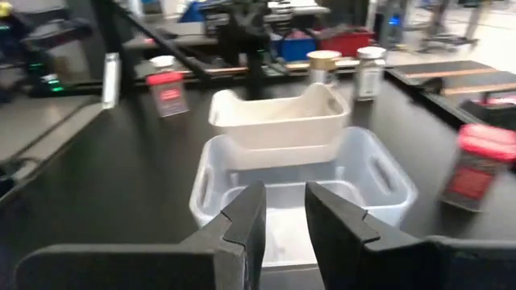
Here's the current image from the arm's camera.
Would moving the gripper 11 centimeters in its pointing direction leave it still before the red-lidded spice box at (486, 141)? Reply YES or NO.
YES
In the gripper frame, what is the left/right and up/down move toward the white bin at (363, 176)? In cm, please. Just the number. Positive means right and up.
11.4, -9.1
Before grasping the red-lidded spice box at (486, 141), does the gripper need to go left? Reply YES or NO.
NO
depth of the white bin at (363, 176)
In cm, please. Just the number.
31.9
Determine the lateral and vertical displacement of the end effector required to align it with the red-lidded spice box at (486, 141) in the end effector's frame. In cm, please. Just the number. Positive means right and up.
23.1, -3.6
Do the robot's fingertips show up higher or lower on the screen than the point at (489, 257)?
higher
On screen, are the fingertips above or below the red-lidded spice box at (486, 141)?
below
